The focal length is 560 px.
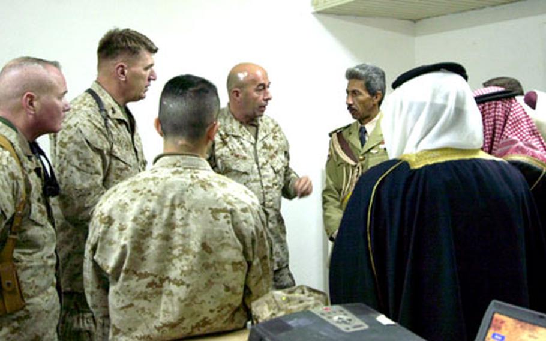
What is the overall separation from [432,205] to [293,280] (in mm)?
1970

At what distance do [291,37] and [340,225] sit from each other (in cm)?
262

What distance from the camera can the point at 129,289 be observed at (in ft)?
5.50

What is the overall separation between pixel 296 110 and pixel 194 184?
2548 mm

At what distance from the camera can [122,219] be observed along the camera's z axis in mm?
1656

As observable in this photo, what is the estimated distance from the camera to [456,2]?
4.03 meters

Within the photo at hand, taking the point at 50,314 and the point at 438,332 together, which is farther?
the point at 50,314

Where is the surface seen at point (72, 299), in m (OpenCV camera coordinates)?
(-0.89, 0.57, 2.47)

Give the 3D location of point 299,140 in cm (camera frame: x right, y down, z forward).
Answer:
(19, -23, 416)

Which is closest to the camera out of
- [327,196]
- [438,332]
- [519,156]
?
[438,332]

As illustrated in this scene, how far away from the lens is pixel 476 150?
167cm

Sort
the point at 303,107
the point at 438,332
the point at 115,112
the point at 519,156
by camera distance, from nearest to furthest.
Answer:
the point at 438,332 < the point at 519,156 < the point at 115,112 < the point at 303,107

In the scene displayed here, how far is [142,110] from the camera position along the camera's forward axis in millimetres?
3457

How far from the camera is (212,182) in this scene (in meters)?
1.70

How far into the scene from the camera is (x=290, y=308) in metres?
1.32

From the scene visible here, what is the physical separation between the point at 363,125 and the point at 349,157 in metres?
0.23

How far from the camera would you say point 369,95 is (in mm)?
3246

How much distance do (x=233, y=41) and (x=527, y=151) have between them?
7.87ft

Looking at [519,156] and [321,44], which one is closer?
[519,156]

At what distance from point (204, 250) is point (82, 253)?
102cm

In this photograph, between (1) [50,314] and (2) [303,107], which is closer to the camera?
(1) [50,314]

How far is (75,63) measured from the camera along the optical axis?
320cm

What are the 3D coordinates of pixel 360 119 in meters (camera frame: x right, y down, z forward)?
(0.52, -0.30, 3.29)
